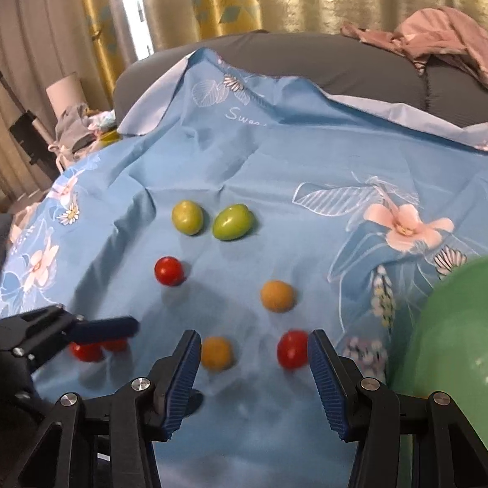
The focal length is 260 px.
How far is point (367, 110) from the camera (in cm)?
38.2
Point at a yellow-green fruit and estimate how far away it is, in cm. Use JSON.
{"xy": [187, 216], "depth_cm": 26.5}
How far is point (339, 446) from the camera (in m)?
0.122
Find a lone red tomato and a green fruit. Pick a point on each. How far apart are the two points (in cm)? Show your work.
Lone red tomato: at (169, 270), depth ~ 23.1 cm
Green fruit: at (232, 222), depth ~ 25.3 cm
Difference in the image plane ~ 7.5 cm
Depth difference = 25.3 - 23.1 = 2.2 cm
Straight-line distance = sqrt(difference in the image plane**2 + depth difference**2) = sqrt(7.5**2 + 2.2**2) = 7.8 cm
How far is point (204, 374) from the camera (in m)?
0.186
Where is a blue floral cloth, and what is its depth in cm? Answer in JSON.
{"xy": [296, 159], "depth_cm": 34.5}
